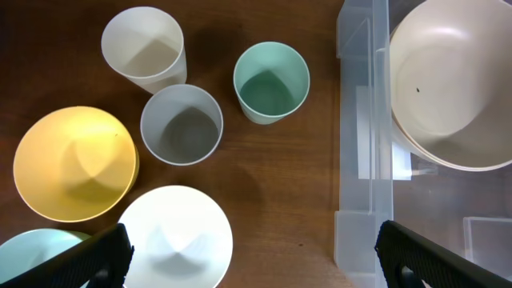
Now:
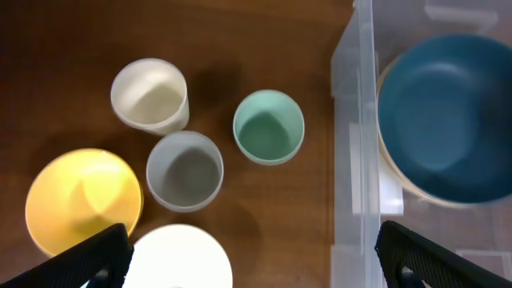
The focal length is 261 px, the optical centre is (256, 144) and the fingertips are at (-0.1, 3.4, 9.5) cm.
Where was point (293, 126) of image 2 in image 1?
[296, 82]
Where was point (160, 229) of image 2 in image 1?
[157, 189]
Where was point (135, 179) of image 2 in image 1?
[131, 141]
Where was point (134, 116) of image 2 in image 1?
[128, 70]
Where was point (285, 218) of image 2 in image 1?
[287, 181]
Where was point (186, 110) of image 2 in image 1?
[183, 64]
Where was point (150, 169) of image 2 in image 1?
[144, 123]
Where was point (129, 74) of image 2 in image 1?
[122, 23]
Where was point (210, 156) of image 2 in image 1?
[209, 115]
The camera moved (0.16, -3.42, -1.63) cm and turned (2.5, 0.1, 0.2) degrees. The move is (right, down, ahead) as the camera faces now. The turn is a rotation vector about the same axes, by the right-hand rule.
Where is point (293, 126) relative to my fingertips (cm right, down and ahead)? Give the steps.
In image 1: (296, 82)
Lens distortion: small
Corrected for the turn = (296, 82) rotated by (-2.5, -0.1, -0.2) degrees = (295, 94)
Shift in y = 94 - 126 = -32 px
Pixels from centre = 94 - 144 = -50 px
Depth = (focal length * move down - pixels from centre * move ahead) / shift = (261 * (-3.42) - (-50) * (-1.63)) / (-32) = (-892.62 - 81.5) / (-32) = -974.12 / (-32) = 30.4 cm
Right of the camera = (x - centre x) * depth / focal length = (293 - 256) * 30.4 / 261 = 4.3 cm
Down from the camera = (y - centre y) * depth / focal length = (126 - 144) * 30.4 / 261 = -2.1 cm
Offset = (right, down, depth) - fingertips = (4.3, -2.1, 30.4) - (-0.1, 3.4, 9.5) = (4.4, -5.5, 20.9) cm
Between the fingers? no
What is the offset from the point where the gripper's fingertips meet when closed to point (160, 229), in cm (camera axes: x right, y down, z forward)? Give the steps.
In image 1: (157, 189)
Lens distortion: small
Corrected for the turn = (157, 189) rotated by (-2.5, -0.1, -0.2) degrees = (156, 201)
Shift in y = 201 - 229 = -28 px
Pixels from centre = 201 - 144 = 57 px
Depth = (focal length * move down - pixels from centre * move ahead) / shift = (261 * (-3.42) - 57 * (-1.63)) / (-28) = (-892.62 - (-92.91)) / (-28) = -799.71 / (-28) = 28.6 cm
Right of the camera = (x - centre x) * depth / focal length = (160 - 256) * 28.6 / 261 = -10.5 cm
Down from the camera = (y - centre y) * depth / focal length = (229 - 144) * 28.6 / 261 = 9.3 cm
Offset = (right, down, depth) - fingertips = (-10.5, 9.3, 28.6) - (-0.1, 3.4, 9.5) = (-10.4, 5.9, 19.1) cm
Between the fingers? no
